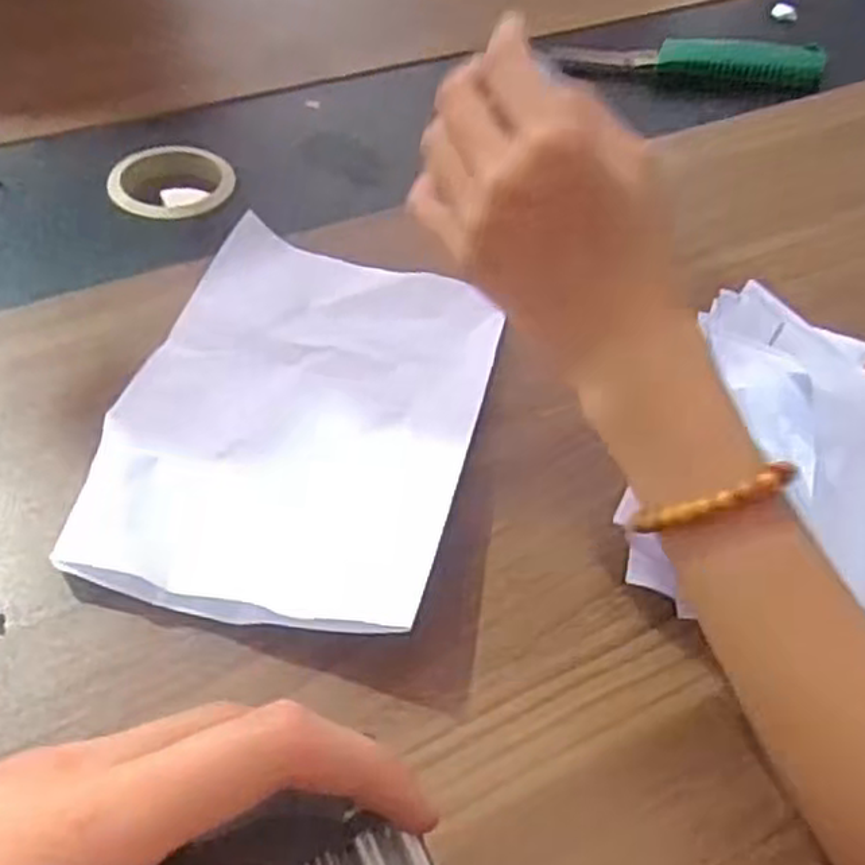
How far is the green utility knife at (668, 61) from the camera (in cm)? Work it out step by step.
Edge pixels: (545, 50), (825, 72)
Physical span parallel to the image plane ≈ 20.5 cm
Span in the image = √((825 − 545)² + (72 − 50)²) = 281 px
Focal length ≈ 920 px
Depth = focal length × physical span / span in the image = 920 × 20.5 / 281 = 67.1 cm
